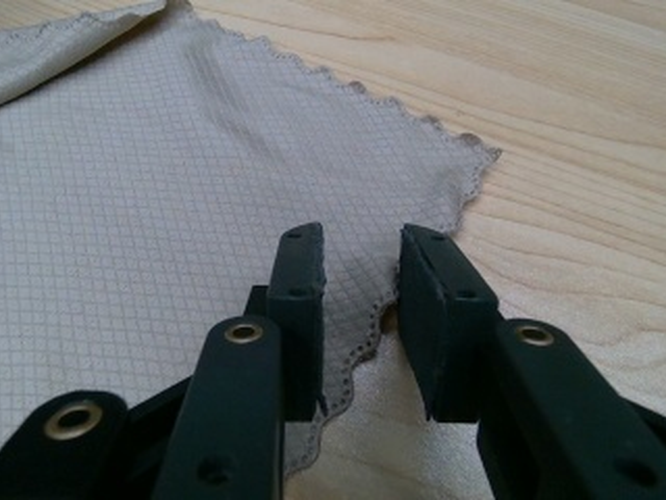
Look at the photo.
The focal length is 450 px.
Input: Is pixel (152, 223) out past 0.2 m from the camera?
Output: no
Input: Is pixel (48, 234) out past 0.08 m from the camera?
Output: yes
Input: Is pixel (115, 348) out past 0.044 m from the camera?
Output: yes
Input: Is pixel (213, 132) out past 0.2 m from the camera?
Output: no
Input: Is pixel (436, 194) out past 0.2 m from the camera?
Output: no
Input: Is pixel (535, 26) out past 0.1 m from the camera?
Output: yes
